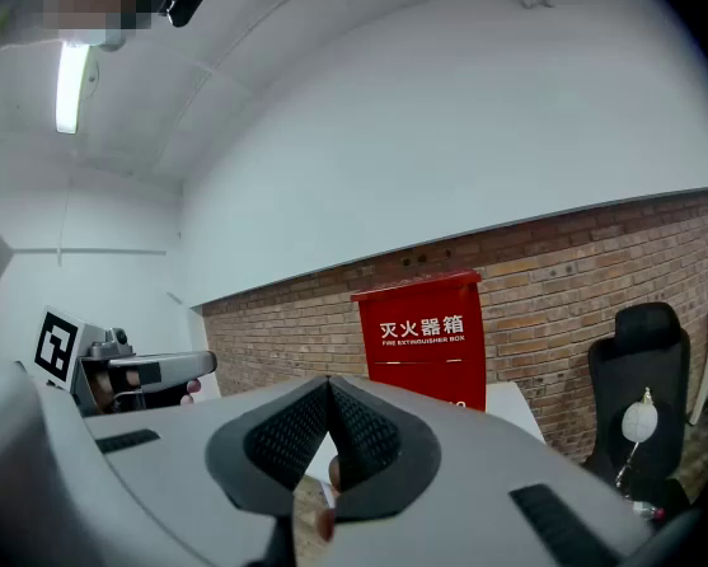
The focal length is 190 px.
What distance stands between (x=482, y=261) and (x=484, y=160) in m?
0.410

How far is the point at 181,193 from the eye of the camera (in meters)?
1.829

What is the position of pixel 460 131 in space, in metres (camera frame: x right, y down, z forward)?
(0.462, -0.622, 0.639)

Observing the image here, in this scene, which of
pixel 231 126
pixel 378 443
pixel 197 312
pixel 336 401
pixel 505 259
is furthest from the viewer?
pixel 197 312

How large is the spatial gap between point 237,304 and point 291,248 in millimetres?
944

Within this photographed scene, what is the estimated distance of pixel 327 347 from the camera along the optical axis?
113.0cm

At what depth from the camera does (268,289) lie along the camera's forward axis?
133.0 centimetres

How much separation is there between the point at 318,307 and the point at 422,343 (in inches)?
29.85

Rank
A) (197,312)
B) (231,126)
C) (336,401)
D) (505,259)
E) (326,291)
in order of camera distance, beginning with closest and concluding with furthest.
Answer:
(336,401) → (505,259) → (326,291) → (231,126) → (197,312)

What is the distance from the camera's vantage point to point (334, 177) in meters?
0.896

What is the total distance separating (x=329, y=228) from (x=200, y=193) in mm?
1801

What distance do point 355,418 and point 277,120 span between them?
165.5 centimetres

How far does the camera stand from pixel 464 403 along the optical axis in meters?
0.451

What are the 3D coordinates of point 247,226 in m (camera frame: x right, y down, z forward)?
(-0.748, -0.405, 1.202)

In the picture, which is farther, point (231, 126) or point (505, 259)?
point (231, 126)

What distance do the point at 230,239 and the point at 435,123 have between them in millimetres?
1507

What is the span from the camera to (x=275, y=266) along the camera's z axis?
1093mm

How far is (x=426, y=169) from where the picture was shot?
2.351ft

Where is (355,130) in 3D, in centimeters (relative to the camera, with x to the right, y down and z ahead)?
(2.6, -78.1, 83.3)

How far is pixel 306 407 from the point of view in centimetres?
8.4

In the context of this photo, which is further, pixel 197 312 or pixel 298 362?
pixel 197 312

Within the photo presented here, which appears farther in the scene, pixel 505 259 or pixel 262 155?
pixel 262 155

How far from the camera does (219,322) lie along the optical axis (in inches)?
67.07
